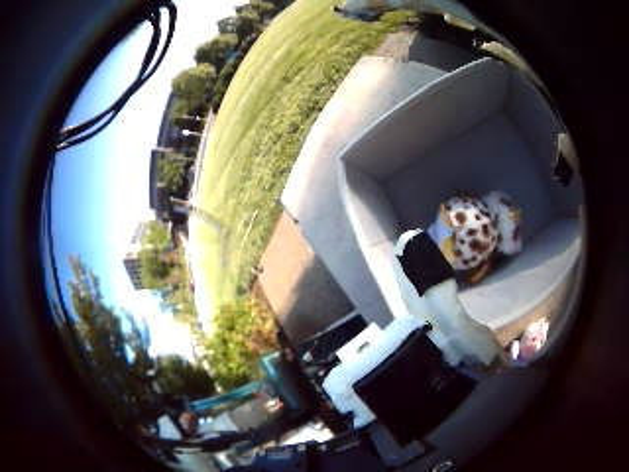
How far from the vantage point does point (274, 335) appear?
1.700 meters

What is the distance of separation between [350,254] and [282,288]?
1429 millimetres

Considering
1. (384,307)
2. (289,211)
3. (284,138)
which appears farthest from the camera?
(284,138)

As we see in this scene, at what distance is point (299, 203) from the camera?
0.484 meters

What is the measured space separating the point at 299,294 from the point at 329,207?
3.927ft

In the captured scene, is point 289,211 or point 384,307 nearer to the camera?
point 384,307

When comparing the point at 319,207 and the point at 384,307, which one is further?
the point at 319,207

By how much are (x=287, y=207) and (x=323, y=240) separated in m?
0.197

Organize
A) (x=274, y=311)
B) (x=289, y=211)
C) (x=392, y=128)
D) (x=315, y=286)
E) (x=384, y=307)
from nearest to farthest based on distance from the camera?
(x=392, y=128) → (x=384, y=307) → (x=289, y=211) → (x=315, y=286) → (x=274, y=311)

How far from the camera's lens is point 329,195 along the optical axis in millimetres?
394

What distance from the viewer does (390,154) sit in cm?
18.5

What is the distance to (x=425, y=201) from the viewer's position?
21.9 centimetres

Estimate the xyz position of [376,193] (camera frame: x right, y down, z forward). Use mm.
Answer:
(99, -61, 224)

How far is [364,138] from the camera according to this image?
0.484 feet

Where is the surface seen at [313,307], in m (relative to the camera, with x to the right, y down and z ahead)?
(-0.003, 0.675, 1.254)

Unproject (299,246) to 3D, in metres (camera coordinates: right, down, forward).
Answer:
(-0.127, 0.132, 1.344)

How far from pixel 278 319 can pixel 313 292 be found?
885 mm

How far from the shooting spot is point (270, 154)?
64.25 inches

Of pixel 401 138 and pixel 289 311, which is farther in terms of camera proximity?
pixel 289 311

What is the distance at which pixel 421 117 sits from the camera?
123 millimetres

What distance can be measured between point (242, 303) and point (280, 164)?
1.871m

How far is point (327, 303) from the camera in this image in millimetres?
1140

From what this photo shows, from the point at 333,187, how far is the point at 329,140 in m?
0.139
